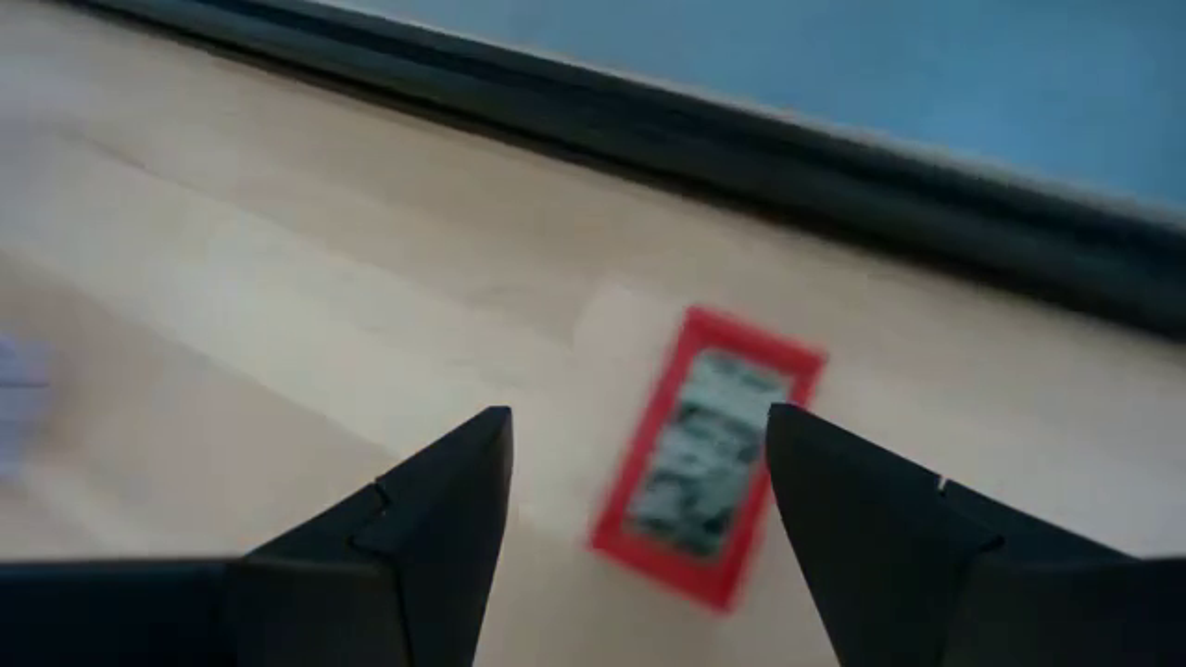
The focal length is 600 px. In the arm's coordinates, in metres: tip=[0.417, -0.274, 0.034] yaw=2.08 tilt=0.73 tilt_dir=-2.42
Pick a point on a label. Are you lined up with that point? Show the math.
Label: pixel (705, 454)
Spot straight below the gripper: (663, 464)
Error right in the image ~ 0.010 m
Error up in the image ~ 0.002 m
Image right, in the arm's axes = (cos(yaw), sin(yaw)) = (cos(2.08), sin(2.08)) = (-0.487, 0.873)
Image up, in the arm's axes = (-sin(yaw), cos(yaw)) = (-0.873, -0.487)
Move = error right * image right + error up * image up = 0.010 * (-0.487, 0.873) + 0.002 * (-0.873, -0.487) = (-0.007, 0.008) m
New position = tip + move = (0.417, -0.274) + (-0.007, 0.008) = (0.410, -0.266) m
Distance to move = sqrt((-0.007)**2 + 0.008**2) = 0.011 m
Lined up (within 0.02 m)? 0.011 < 0.02, so yes
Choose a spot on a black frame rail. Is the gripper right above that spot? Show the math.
Black frame rail: pixel (779, 158)
Spot straight below the gripper: (663, 464)
Error right in the image ~ 0.034 m
Error up in the image ~ 0.079 m
Image right, in the arm's axes = (cos(yaw), sin(yaw)) = (cos(2.08), sin(2.08)) = (-0.487, 0.873)
Image up, in the arm's axes = (-sin(yaw), cos(yaw)) = (-0.873, -0.487)
Move = error right * image right + error up * image up = 0.034 * (-0.487, 0.873) + 0.079 * (-0.873, -0.487) = (-0.086, -0.009) m
New position = tip + move = (0.417, -0.274) + (-0.086, -0.009) = (0.331, -0.283) m
Distance to move = sqrt((-0.086)**2 + (-0.009)**2) = 0.086 m
Lined up (within 0.02 m)? 0.086 >= 0.02, so no
